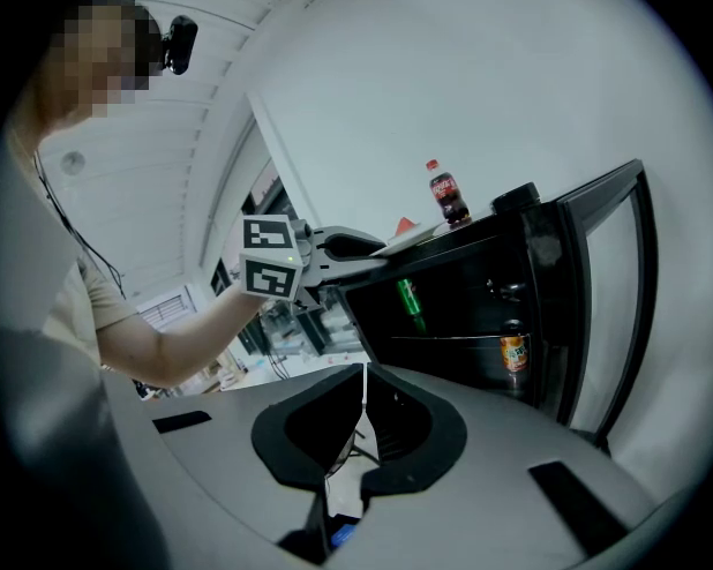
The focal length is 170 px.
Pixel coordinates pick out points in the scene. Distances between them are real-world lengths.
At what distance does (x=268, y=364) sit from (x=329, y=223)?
2171mm

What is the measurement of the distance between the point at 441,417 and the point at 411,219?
2.063 ft

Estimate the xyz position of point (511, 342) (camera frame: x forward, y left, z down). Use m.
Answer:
(0.286, -0.329, 0.125)

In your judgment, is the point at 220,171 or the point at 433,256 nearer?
the point at 433,256

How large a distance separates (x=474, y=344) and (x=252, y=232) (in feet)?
1.971

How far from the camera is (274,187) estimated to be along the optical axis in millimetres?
1212

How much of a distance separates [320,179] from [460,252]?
74.7cm

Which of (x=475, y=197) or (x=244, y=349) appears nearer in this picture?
(x=475, y=197)

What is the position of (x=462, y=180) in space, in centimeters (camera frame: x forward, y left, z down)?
(44.1, -32.7, -32.7)

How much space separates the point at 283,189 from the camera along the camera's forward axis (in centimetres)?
120.2

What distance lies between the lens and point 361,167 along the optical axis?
1.964 feet

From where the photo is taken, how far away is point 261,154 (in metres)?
1.117

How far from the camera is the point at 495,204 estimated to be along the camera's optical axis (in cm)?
10.9

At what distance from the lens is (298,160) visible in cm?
72.6

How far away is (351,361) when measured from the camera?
4.307ft

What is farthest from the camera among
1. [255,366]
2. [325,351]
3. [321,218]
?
[255,366]

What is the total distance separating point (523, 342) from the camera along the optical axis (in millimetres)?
271

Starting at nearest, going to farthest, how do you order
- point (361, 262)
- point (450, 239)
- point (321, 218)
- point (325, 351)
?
point (450, 239) → point (361, 262) → point (321, 218) → point (325, 351)

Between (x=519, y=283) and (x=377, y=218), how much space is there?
56.5cm

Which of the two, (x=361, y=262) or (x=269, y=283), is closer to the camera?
(x=269, y=283)

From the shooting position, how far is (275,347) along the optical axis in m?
2.490

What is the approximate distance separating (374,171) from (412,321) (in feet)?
1.795

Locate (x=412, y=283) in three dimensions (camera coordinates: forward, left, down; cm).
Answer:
(40.9, -13.5, -0.4)
